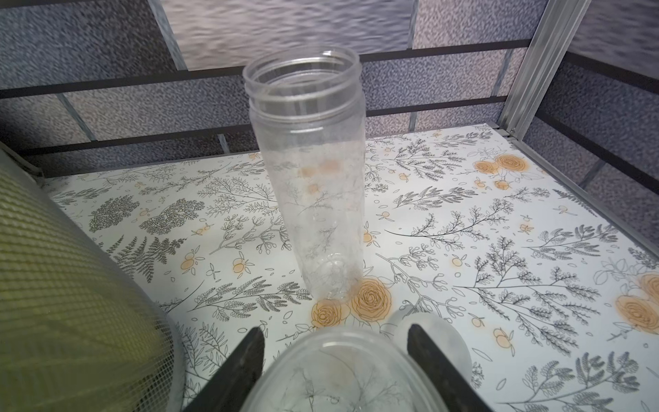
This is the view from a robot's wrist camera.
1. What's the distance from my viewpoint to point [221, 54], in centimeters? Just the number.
34.7
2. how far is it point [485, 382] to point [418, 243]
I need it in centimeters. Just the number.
11.9
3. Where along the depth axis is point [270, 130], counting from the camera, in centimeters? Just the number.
10.2
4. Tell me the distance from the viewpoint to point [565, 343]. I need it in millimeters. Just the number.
181
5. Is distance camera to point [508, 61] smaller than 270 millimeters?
no
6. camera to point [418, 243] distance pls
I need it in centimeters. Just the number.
25.1
